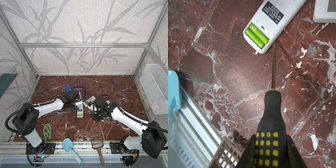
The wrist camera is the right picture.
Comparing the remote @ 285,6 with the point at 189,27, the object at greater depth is the point at 189,27.
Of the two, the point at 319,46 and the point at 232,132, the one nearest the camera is the point at 319,46.
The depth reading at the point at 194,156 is 264 mm.
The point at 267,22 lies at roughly 162 mm from the camera.
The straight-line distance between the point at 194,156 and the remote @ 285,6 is 359 mm.
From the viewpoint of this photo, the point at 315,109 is 153 mm away.
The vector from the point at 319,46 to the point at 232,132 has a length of 234 mm.
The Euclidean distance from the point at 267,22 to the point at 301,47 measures 70 mm.
